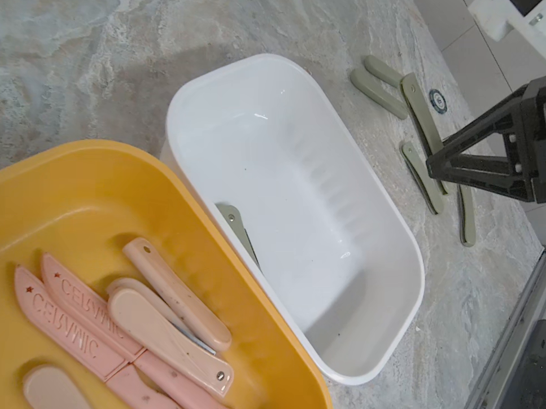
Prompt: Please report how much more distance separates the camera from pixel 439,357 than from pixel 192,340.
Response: 0.143 metres

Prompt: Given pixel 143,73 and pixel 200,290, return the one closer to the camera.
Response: pixel 200,290

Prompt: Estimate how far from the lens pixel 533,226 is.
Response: 0.666 metres

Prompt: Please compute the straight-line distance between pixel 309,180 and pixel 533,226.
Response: 0.534 metres

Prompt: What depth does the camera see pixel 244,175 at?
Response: 0.342 metres

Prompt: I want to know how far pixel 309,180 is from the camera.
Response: 0.379 metres

